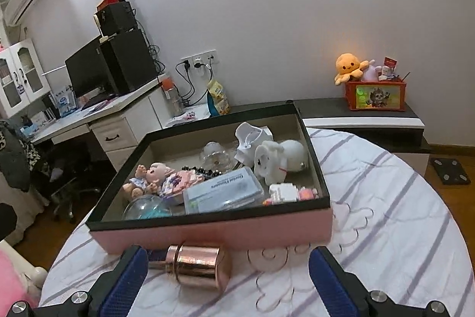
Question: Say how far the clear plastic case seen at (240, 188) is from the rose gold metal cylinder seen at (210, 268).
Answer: 0.104 m.

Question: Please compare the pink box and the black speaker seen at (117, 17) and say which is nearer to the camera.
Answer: The pink box.

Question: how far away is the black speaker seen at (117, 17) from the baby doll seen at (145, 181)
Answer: 1.280 m.

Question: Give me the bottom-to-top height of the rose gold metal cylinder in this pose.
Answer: 0.040 m.

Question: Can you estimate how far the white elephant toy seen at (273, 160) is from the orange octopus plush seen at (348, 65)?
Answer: 1.044 m.

